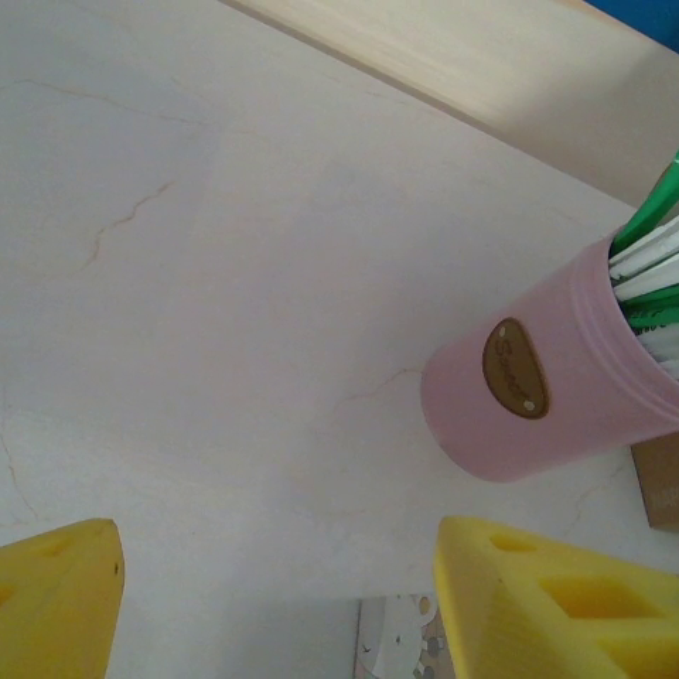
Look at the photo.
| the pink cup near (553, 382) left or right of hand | right |
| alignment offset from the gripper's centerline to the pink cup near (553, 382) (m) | right 0.143; down 0.071 |
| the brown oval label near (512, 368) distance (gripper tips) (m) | 0.248 |
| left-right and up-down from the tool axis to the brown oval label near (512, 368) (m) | right 0.130; down 0.074 |
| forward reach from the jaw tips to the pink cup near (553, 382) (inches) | 7.0 |
